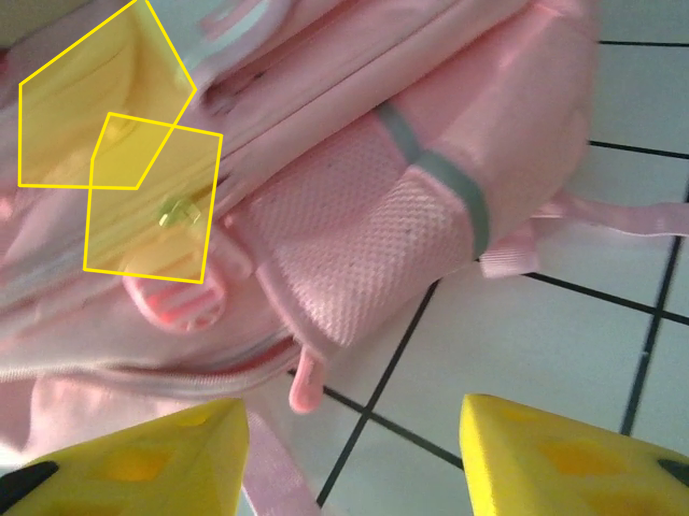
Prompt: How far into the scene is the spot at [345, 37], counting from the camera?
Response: Around 0.179 meters

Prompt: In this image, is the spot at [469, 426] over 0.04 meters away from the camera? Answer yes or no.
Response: Yes

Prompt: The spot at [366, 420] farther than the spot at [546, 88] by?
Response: Around 0.029 meters

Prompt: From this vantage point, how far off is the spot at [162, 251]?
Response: Around 0.170 meters

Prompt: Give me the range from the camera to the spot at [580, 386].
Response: Around 0.182 meters

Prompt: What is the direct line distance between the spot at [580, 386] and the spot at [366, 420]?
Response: Around 0.096 meters

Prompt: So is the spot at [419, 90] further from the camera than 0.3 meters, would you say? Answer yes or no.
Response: No

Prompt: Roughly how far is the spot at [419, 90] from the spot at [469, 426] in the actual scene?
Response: Around 0.144 meters

